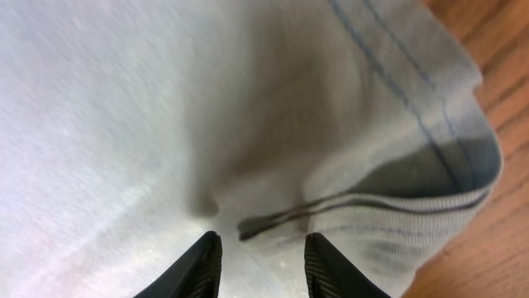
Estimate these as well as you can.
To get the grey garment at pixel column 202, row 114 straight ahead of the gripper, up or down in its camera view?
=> up
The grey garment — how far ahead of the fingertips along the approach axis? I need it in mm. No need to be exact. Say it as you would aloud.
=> fifteen millimetres
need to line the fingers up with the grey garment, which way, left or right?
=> left
